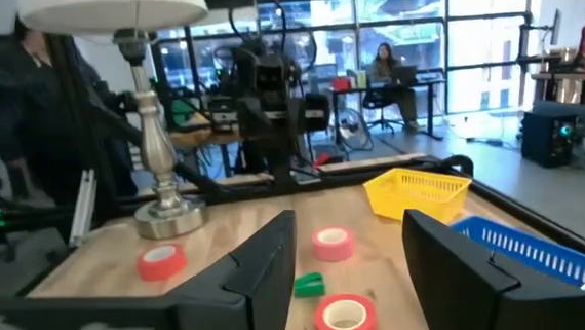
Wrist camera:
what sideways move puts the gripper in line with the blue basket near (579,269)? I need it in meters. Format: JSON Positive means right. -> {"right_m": 0.25}
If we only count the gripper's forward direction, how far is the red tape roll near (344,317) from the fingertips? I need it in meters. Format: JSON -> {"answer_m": 0.18}
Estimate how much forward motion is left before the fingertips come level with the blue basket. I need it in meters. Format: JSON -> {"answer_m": 0.18}
